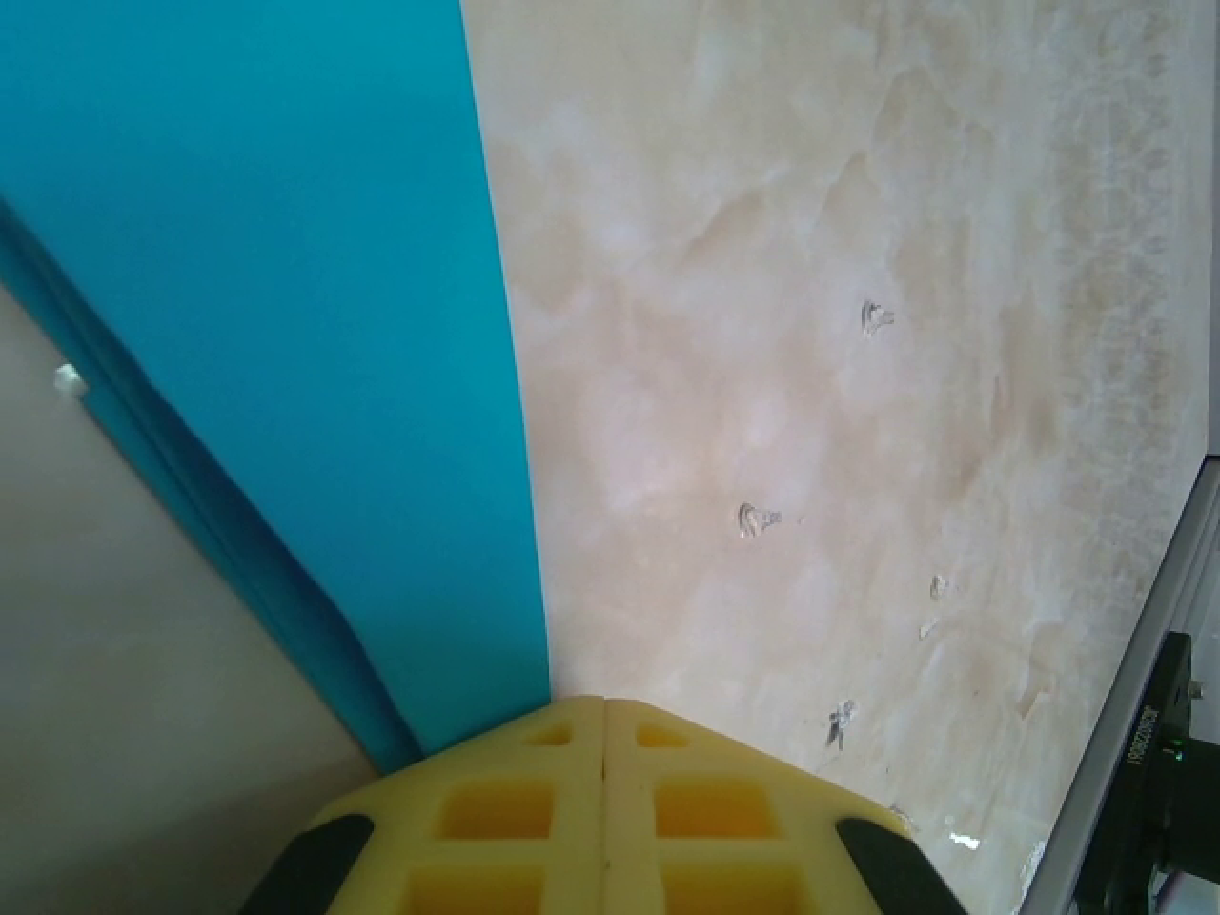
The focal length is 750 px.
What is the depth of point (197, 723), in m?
0.064
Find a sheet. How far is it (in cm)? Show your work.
Position in the image: (288, 288)
Opposite edges: (85, 402), (512, 341)
Size in the image = √((512 - 85)² + (402 - 341)²) = 431 px
Actual size ≈ 4.0 cm
Depth = focal length · actual size / size in the image = 750 · 4.0 / 431 = 7.0 cm
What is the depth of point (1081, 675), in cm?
28.7
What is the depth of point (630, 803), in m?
0.066
